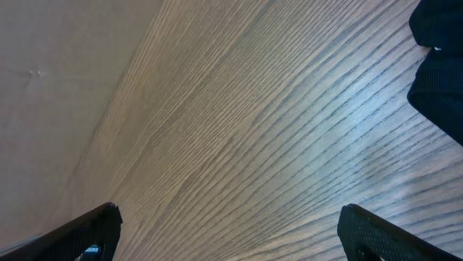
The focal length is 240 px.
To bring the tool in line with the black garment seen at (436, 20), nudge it right.
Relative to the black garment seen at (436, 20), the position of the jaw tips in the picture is lower.
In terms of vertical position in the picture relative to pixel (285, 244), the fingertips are further up.
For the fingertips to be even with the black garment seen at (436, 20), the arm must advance 10.3 cm.
